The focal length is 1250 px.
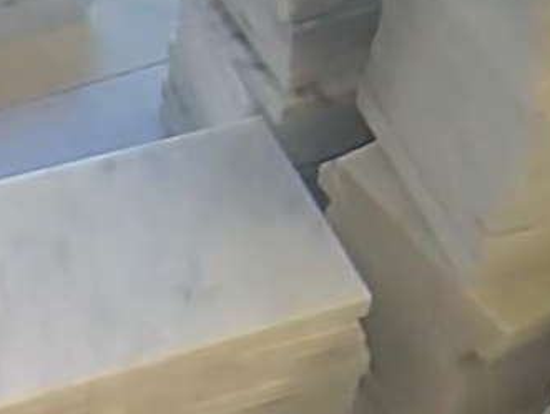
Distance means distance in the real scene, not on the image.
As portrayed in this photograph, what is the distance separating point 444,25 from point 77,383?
0.449ft

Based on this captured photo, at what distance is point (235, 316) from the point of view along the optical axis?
344 millimetres

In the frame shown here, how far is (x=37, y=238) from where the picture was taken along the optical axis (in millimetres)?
361

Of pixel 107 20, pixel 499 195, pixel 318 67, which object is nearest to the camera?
pixel 499 195

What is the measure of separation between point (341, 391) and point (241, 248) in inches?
2.43

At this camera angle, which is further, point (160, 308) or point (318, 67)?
point (318, 67)

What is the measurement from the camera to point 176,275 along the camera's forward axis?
0.35 meters

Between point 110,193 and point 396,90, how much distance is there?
0.09 meters

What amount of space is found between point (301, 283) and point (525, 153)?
0.229 ft

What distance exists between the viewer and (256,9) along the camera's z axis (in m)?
0.42

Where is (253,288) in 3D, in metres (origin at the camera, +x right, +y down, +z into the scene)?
(-0.006, 0.023, 0.350)

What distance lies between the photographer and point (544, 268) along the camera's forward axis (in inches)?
14.08

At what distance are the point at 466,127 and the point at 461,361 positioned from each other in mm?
77

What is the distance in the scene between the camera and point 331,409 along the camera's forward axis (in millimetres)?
396

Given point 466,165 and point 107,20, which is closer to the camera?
point 466,165

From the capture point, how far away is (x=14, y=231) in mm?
362

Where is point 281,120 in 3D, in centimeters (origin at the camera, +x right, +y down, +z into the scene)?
(0.2, -2.8, 41.5)

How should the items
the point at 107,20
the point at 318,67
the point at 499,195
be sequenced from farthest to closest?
the point at 107,20 → the point at 318,67 → the point at 499,195

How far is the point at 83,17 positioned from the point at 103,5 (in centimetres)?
1.0

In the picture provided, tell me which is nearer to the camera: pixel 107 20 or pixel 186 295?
pixel 186 295

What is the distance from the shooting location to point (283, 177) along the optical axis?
1.224ft

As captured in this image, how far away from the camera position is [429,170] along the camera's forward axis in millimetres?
363

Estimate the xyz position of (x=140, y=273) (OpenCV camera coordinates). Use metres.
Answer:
(-0.038, 0.019, 0.351)
